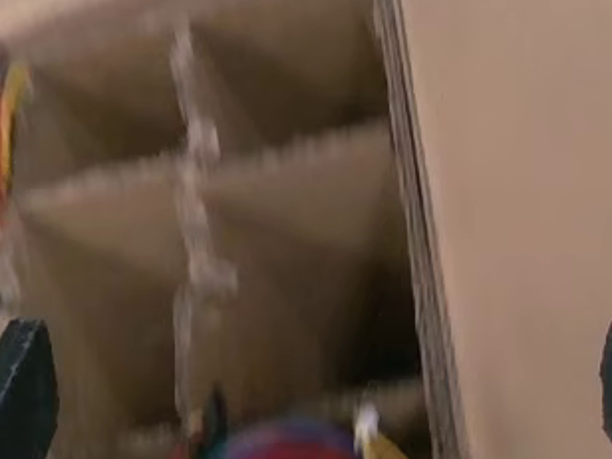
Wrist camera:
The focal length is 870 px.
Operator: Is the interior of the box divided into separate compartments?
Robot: Yes, the interior of the box is divided into separate compartments.
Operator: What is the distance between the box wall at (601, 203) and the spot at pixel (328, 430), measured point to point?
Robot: approximately 0.110 m
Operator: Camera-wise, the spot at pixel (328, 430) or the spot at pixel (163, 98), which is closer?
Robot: the spot at pixel (328, 430)
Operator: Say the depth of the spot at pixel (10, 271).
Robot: approximately 0.337 m
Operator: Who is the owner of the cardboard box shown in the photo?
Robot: The owner of the cardboard box cannot be determined from the photo.
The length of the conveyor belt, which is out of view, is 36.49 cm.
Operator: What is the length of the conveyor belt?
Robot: The length of the conveyor belt is 36.49 cm.
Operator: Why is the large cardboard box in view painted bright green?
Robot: The cardboard box is not bright green; it is brown.
